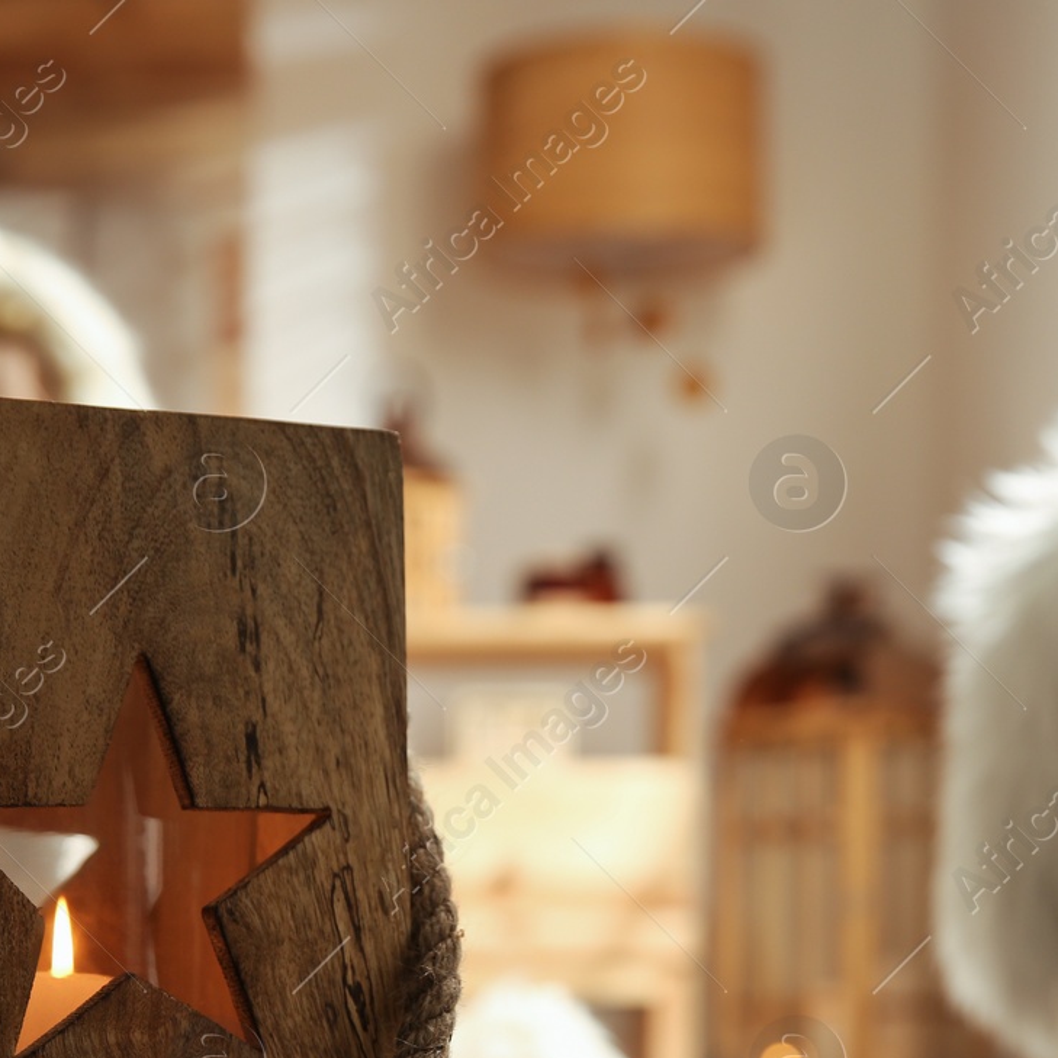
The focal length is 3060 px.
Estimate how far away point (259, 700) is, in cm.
133.8
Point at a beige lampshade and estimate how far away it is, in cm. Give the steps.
Position in the image: (623, 151)
Opposite edges: (481, 156), (758, 147)
Apparent size = sqrt((758 - 481)**2 + (156 - 147)**2) = 277 px
Real size ~ 30.5 cm
Distance = focal length * real size / apparent size = 3060 * 30.5 / 277 = 336.9 cm
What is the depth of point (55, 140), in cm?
354.4
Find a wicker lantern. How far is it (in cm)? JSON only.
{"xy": [833, 881], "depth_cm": 331.9}
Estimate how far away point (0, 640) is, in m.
1.302
